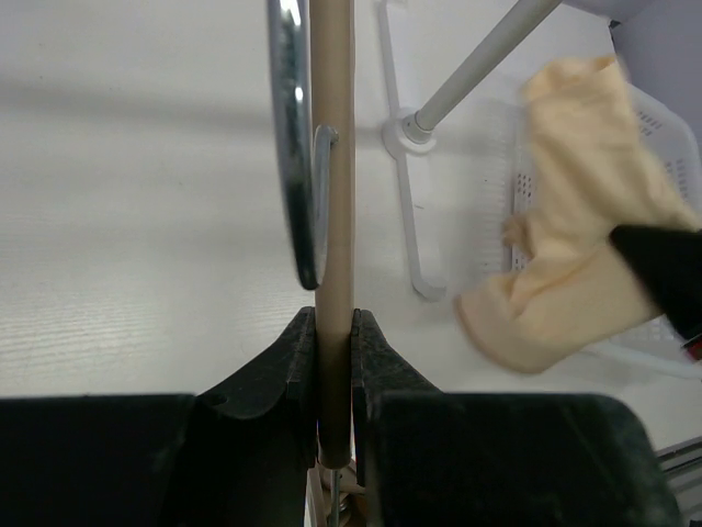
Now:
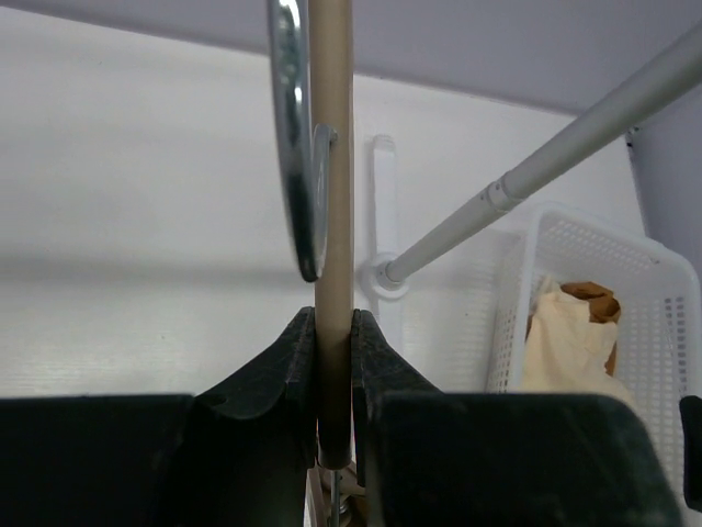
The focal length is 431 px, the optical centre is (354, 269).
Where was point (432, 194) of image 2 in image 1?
[443, 61]
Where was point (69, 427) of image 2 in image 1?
on the gripper
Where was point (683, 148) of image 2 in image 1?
[664, 35]
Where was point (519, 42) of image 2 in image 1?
out of view
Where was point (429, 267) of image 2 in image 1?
[447, 131]
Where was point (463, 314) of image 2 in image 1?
[483, 180]
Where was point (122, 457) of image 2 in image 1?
on the gripper
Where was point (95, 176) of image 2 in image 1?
out of view
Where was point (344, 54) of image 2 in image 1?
moved
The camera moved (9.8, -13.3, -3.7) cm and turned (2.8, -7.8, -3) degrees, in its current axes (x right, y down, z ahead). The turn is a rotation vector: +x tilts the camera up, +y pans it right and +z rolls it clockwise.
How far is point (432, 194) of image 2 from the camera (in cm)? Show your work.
In image 1: (443, 61)
Lens distortion: small
Corrected for the turn = (443, 61) rotated by (-2.8, 7.8, 3) degrees = (514, 85)
Shift in y = 85 − 194 = -109 px
Pixels from centre = 85 − 269 = -184 px
Depth = (focal length × move down − pixels from centre × move ahead) ÷ shift = (431 × (-13.3) − (-184) × (-3.7)) ÷ (-109) = (-5732.3 − 680.8) ÷ (-109) = -6413.1 ÷ (-109) = 58.8 cm
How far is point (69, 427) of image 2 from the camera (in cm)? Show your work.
In image 1: it moves with the camera, so can't triangulate
Estimated depth ≈ 3.3 cm
